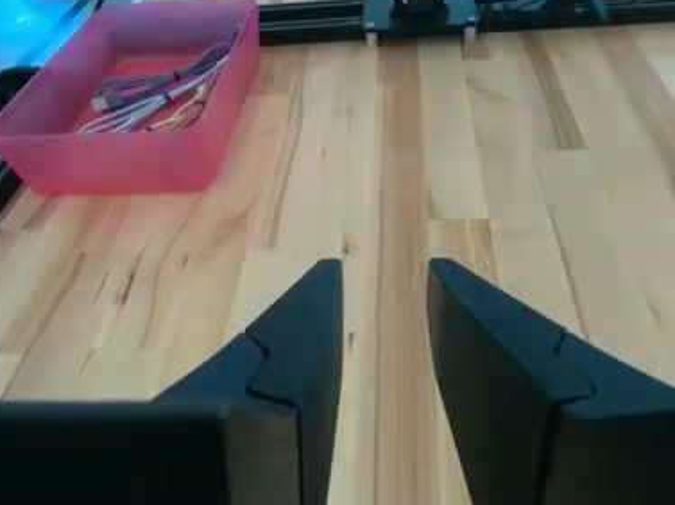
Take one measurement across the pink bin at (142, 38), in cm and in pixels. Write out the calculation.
Physical size ~ 21.2 cm
Opposite edges: (10, 103), (248, 92)
Apparent size = sqrt((248 - 10)**2 + (103 - 92)**2) = 238 px
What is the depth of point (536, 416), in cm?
6.2
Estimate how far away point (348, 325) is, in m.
0.369
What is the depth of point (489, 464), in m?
0.077
